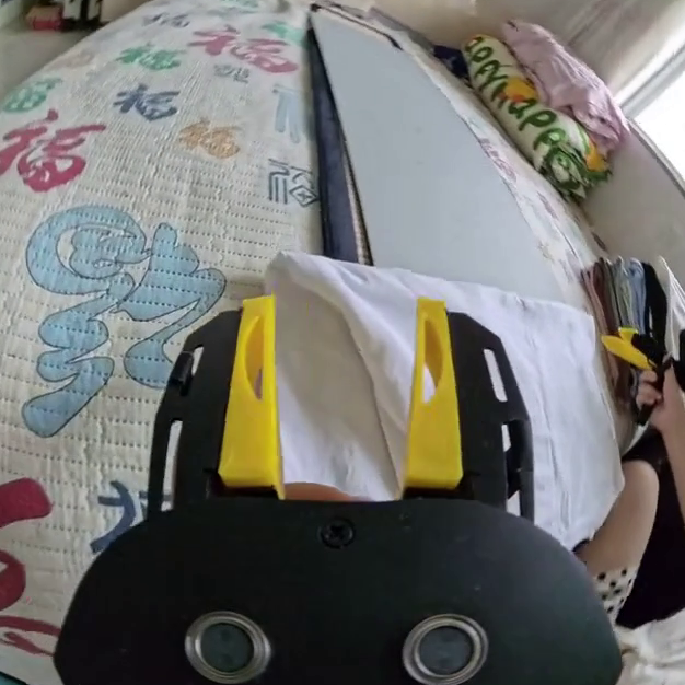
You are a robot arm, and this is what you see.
nearer the camera, the grey board at 417,162 or the spot at pixel 572,512: The spot at pixel 572,512.
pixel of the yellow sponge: Not in view.
camera range to the spot at pixel 610,222: 211.9cm.
